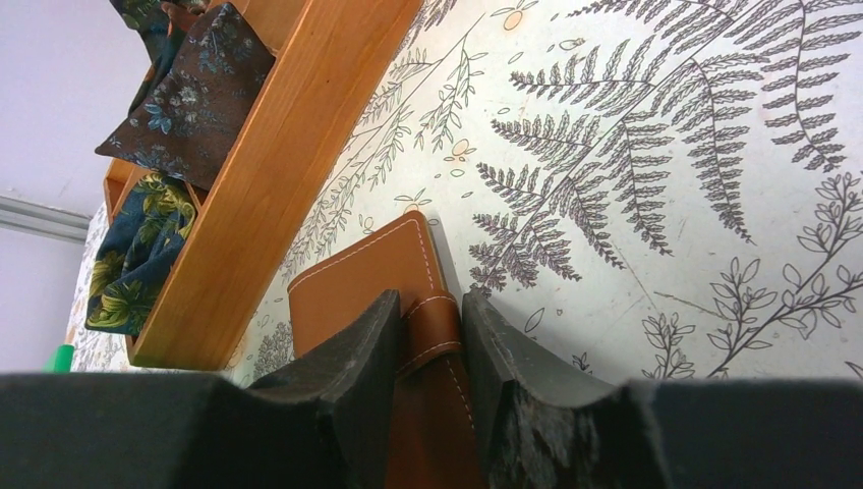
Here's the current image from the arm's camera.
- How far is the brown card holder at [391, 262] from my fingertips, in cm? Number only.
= 2.6
